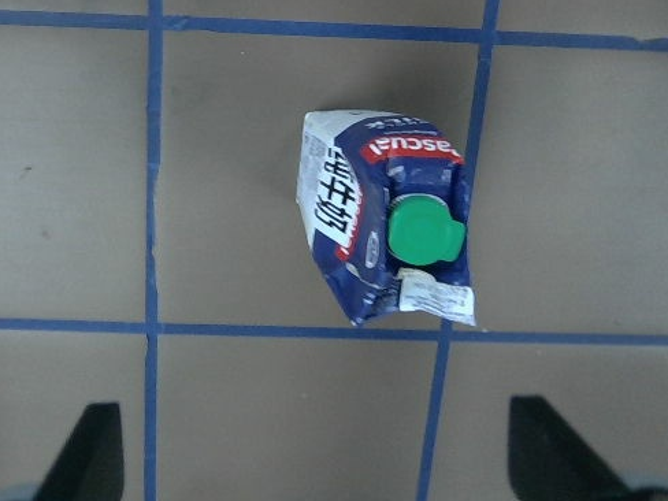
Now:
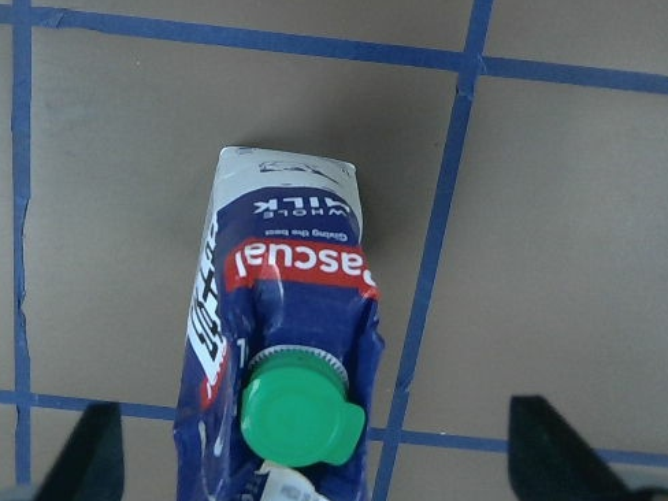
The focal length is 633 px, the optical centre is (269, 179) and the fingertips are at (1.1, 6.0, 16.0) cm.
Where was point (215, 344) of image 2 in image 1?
[345, 222]
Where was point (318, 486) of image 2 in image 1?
[437, 278]
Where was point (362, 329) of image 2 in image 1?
[455, 180]
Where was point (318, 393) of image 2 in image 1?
[435, 215]
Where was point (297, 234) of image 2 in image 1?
[405, 132]
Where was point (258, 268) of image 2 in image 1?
[387, 151]
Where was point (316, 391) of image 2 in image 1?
[433, 214]
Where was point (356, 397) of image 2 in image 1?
[457, 218]
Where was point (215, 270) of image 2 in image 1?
[347, 166]
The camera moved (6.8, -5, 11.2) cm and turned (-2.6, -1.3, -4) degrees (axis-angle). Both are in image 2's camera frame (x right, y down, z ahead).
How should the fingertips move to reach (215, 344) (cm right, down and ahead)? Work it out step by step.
Match in image 1: (345, 222)
Lens distortion: small
Corrected for the turn = (345, 222) rotated by (2.6, 1.3, 4) degrees = (357, 199)
Shift in y = 199 - 344 = -145 px
Pixels from centre = 199 - 179 = 20 px
Depth = (focal length * move down - pixels from centre * move ahead) / shift = (633 * (-5) - 20 * 11.2) / (-145) = (-3165 - 224) / (-145) = -3389 / (-145) = 23.4 cm
Right of the camera = (x - centre x) * depth / focal length = (215 - 269) * 23.4 / 633 = -2.0 cm
Down from the camera = (y - centre y) * depth / focal length = (344 - 179) * 23.4 / 633 = 6.1 cm
From the fingertips = (right, down, depth) - fingertips = (-2.0, 6.1, 23.4) - (1.1, 6.0, 16.0) = (-3.1, 0.1, 7.4) cm
Is that point where the fingertips would close? no
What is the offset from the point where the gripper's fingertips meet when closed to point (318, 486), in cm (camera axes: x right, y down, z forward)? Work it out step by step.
Match in image 1: (437, 278)
Lens distortion: small
Corrected for the turn = (437, 278) rotated by (2.6, 1.3, 4) degrees = (445, 261)
Shift in y = 261 - 486 = -225 px
Pixels from centre = 261 - 179 = 82 px
Depth = (focal length * move down - pixels from centre * move ahead) / shift = (633 * (-5) - 82 * 11.2) / (-225) = (-3165 - 918.4) / (-225) = -4083.4 / (-225) = 18.1 cm
Right of the camera = (x - centre x) * depth / focal length = (318 - 269) * 18.1 / 633 = 1.4 cm
Down from the camera = (y - centre y) * depth / focal length = (486 - 179) * 18.1 / 633 = 8.8 cm
From the fingertips = (right, down, depth) - fingertips = (1.4, 8.8, 18.1) - (1.1, 6.0, 16.0) = (0.3, 2.8, 2.1) cm
Is that point where the fingertips would close? no
